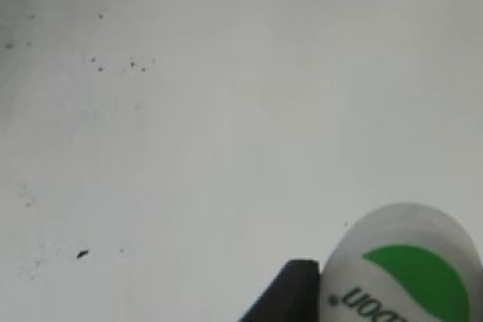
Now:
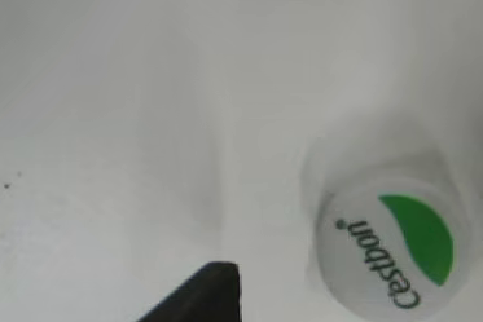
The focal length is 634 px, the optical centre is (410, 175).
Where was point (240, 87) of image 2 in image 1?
[314, 11]
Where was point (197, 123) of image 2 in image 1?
[282, 37]
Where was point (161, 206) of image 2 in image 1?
[252, 97]
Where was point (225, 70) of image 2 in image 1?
out of view
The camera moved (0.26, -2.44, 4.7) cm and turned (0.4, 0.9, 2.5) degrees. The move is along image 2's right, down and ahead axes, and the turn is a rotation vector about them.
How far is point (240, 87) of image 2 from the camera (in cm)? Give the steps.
In image 1: (314, 11)
Lens distortion: small
Without the rotation = (314, 11) rotated by (-0.4, -0.9, -2.5) degrees = (297, 20)
Shift in y = 20 - 87 = -67 px
Pixels from centre = 20 - 175 = -155 px
Depth = (focal length * move down - pixels from centre * move ahead) / shift = (634 * (-2.44) - (-155) * 4.7) / (-67) = (-1546.96 - (-728.5)) / (-67) = -818.46 / (-67) = 12.2 cm
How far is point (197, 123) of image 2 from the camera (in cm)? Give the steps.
In image 1: (282, 37)
Lens distortion: small
Without the rotation = (282, 37) rotated by (-0.4, -0.9, -2.5) degrees = (266, 47)
Shift in y = 47 - 123 = -76 px
Pixels from centre = 47 - 175 = -128 px
Depth = (focal length * move down - pixels from centre * move ahead) / shift = (634 * (-2.44) - (-128) * 4.7) / (-76) = (-1546.96 - (-601.6)) / (-76) = -945.36 / (-76) = 12.4 cm
